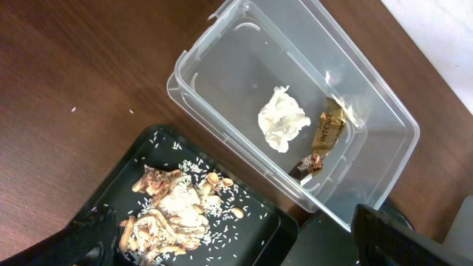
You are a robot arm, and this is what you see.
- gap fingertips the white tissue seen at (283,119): 10.5 inches
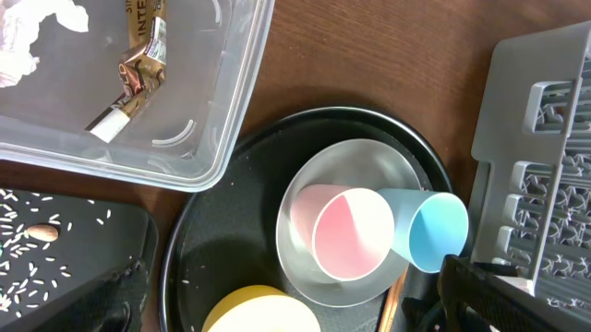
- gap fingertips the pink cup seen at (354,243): 6.8 inches
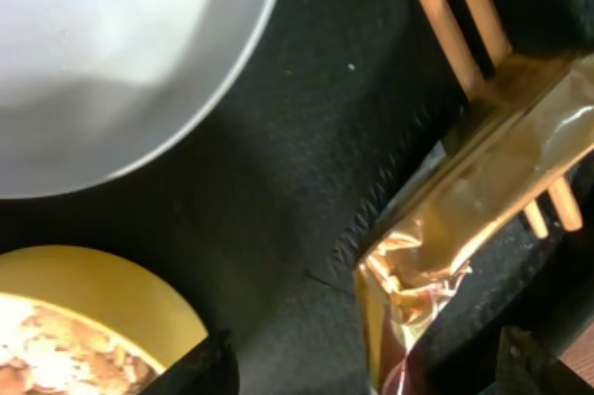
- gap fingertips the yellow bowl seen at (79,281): 4.4 inches
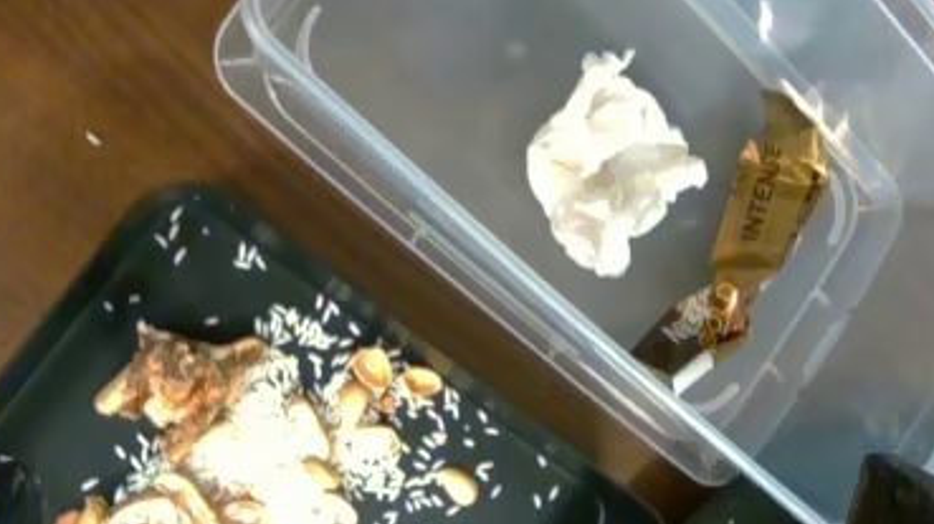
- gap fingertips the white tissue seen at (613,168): 10.5 inches
